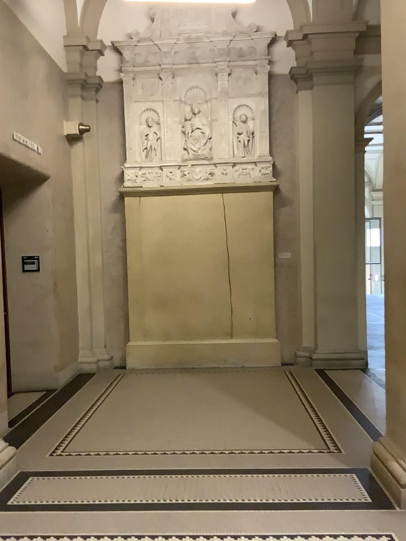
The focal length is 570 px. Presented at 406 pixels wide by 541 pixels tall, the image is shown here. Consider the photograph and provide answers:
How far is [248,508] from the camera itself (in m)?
3.67

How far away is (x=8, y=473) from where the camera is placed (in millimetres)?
4180

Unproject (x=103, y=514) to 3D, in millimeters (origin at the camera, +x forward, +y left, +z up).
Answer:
(3625, 637, -1558)

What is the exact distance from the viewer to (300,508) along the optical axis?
364cm

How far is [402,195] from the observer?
12.2 ft

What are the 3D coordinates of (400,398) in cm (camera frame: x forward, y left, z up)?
(381, -130, -84)

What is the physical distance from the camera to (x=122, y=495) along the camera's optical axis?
3.90 metres

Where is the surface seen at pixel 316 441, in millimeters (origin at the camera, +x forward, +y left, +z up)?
(4804, -947, -1429)

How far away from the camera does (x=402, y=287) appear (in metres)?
3.78

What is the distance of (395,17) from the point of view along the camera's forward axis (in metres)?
3.74

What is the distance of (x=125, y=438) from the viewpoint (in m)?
4.95

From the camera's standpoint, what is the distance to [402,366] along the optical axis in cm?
377
